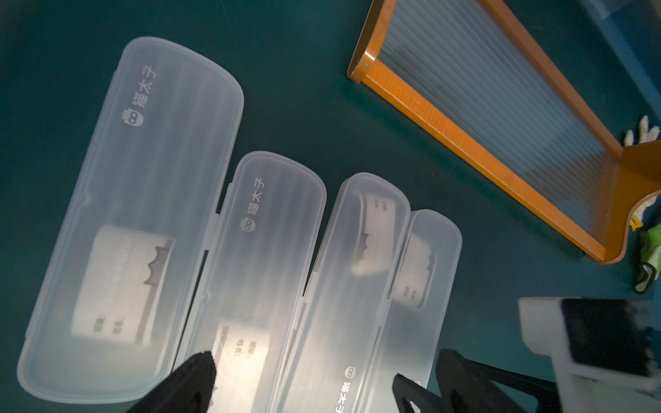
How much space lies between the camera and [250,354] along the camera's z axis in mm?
171

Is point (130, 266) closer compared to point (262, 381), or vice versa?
point (130, 266)

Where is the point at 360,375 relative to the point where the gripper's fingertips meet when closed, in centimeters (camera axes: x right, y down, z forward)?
(2.9, 7.8, 10.7)

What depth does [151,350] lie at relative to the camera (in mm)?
149

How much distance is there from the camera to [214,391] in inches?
6.34

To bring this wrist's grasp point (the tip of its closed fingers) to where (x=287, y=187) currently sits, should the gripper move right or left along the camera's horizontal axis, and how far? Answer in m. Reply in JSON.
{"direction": "left", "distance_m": 0.032}

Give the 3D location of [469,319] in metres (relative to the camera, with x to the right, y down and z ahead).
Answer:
(0.168, 0.113, 0.274)

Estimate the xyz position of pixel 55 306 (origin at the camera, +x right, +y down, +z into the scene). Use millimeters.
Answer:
(-156, 47, 132)

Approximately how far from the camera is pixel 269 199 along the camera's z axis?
177mm

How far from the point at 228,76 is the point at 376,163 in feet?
0.46

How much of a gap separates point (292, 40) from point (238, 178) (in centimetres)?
12.1

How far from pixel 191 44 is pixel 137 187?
0.340 ft

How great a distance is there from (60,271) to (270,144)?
0.484 feet

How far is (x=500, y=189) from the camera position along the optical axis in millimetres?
293

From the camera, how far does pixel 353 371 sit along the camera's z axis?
0.655 ft

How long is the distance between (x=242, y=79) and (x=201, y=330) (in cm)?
17.6

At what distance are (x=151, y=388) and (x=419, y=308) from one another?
22.1cm

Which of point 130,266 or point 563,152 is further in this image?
point 563,152

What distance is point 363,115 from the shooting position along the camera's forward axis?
0.722 feet

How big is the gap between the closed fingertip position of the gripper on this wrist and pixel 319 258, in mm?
101

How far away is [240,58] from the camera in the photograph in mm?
180

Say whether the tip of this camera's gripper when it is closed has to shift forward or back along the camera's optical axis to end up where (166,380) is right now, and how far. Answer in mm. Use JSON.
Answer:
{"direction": "back", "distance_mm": 23}

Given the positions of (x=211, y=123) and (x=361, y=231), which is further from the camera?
(x=361, y=231)

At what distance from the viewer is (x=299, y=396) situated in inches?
7.15

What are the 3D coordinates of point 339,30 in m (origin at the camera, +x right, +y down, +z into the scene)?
(0.011, -0.160, 0.210)
